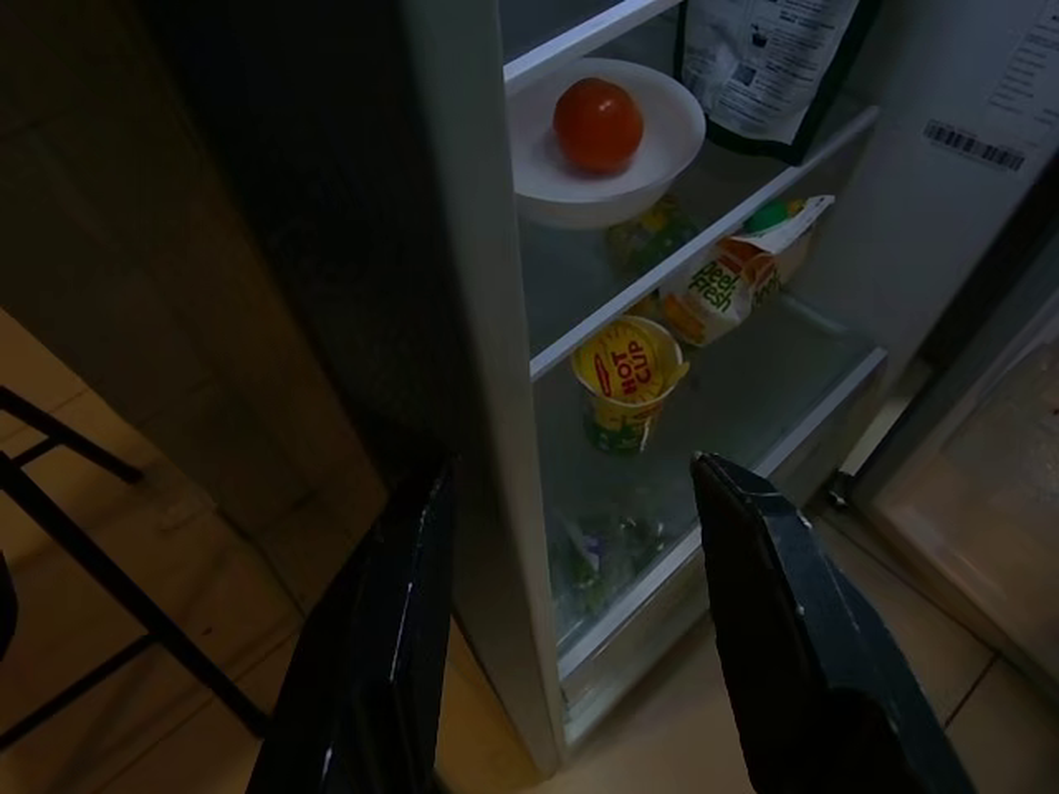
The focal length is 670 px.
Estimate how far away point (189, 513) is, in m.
1.03
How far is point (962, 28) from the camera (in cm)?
46.3
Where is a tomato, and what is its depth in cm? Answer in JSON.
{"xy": [598, 123], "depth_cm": 44.8}
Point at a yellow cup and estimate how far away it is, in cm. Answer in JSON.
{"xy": [631, 364], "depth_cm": 57.3}
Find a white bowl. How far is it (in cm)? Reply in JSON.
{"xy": [565, 197], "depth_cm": 42.2}
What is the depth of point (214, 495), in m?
0.90
